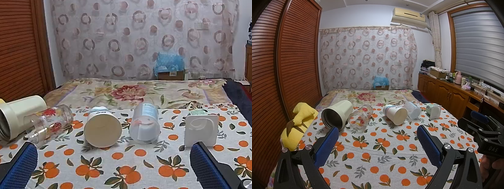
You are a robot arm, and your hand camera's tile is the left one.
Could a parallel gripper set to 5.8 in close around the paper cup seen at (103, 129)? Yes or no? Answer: yes
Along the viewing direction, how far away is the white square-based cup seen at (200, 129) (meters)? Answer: approximately 0.310 m
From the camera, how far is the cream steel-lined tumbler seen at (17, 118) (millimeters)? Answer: approximately 387 mm
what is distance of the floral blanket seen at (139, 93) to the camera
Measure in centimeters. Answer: approximately 134.5 cm
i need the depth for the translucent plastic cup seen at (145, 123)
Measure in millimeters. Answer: approximately 346 mm
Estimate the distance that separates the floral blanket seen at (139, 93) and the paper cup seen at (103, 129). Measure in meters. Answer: approximately 1.022 m
